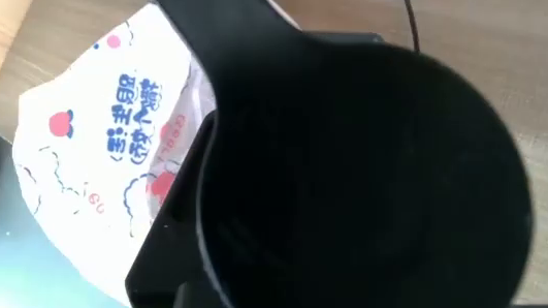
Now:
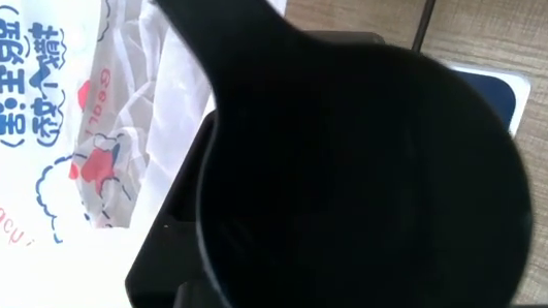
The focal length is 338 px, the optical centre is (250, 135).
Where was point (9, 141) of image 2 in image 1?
[115, 156]
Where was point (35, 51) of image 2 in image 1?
[141, 97]
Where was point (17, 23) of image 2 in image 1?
[134, 78]
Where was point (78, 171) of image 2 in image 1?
[149, 186]
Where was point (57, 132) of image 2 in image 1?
[145, 155]
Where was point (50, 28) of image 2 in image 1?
[154, 83]
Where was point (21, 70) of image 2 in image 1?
[130, 109]
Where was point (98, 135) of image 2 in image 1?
[170, 161]
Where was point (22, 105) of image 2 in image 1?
[125, 133]
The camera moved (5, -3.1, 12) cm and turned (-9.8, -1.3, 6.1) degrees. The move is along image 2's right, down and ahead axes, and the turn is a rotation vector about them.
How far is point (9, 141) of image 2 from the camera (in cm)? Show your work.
In image 1: (115, 156)
Lens distortion: small
Without the rotation = (115, 156) rotated by (9.8, 1.3, -6.1) degrees = (124, 112)
Parallax in x = 124 - 9 = 115 px
Pixels from centre = 124 - 250 = -126 px
Depth = (focal length * move right - pixels from centre * move ahead) / parallax = (338 * 5 - (-126) * 12) / 115 = (1690 - (-1512)) / 115 = 3202 / 115 = 27.8 cm
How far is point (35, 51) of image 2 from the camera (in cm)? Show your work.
In image 1: (141, 97)
Lens distortion: small
Without the rotation = (141, 97) rotated by (9.8, 1.3, -6.1) degrees = (139, 49)
Parallax in x = 139 - 35 = 104 px
Pixels from centre = 139 - 250 = -111 px
Depth = (focal length * move right - pixels from centre * move ahead) / parallax = (338 * 5 - (-111) * 12) / 104 = (1690 - (-1332)) / 104 = 3022 / 104 = 29.1 cm
